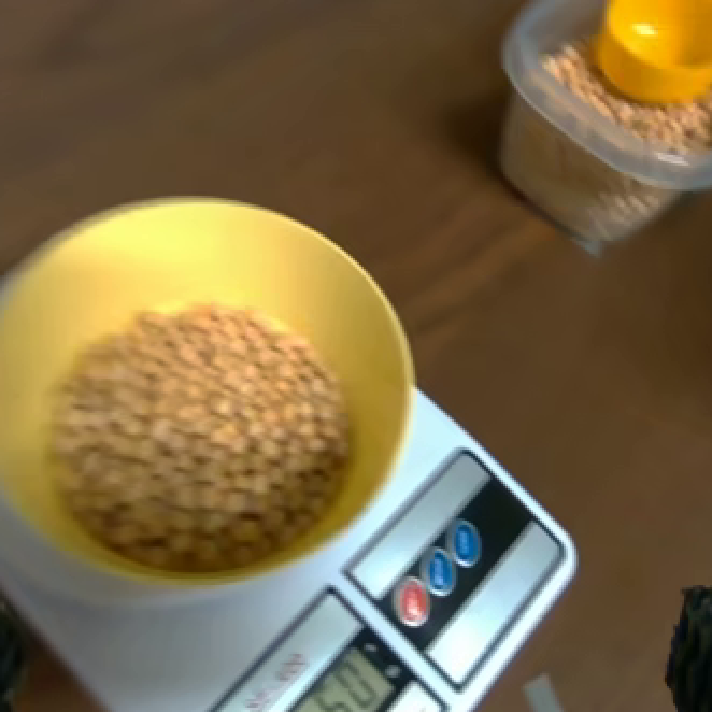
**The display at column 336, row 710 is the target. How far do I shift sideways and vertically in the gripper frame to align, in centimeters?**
The alignment correction needed for the display at column 336, row 710 in the end effector's frame is 0.4 centimeters to the left and 11.3 centimeters down.

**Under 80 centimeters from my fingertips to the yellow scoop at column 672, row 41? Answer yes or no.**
yes

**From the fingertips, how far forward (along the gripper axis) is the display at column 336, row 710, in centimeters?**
8.0 centimeters.

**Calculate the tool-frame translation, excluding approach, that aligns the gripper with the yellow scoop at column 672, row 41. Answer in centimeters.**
Go 16.0 centimeters to the right and 7.6 centimeters up.

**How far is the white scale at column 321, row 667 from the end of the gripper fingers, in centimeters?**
Around 13.5 centimeters, I'd say.

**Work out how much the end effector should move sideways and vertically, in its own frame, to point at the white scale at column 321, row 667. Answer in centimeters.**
Aligning the claw with the white scale at column 321, row 667 in gripper coordinates takes 0.9 centimeters to the left and 10.2 centimeters down.

